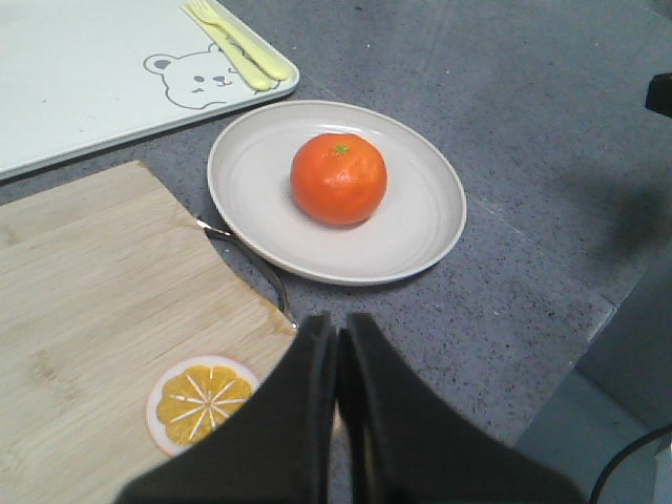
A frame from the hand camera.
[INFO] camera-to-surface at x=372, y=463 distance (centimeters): 7.4
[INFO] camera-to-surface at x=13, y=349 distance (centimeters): 26.7
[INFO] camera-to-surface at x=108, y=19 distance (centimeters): 52.5
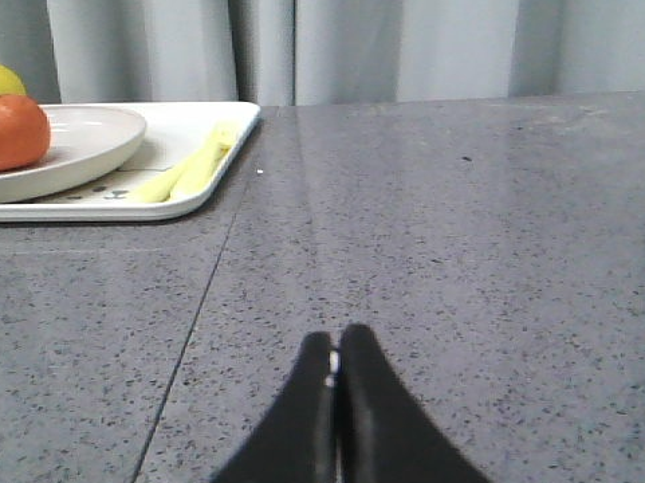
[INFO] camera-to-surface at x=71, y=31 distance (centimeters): 68.3
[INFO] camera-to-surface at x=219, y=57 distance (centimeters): 68.6
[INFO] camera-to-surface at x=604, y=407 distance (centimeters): 25.9
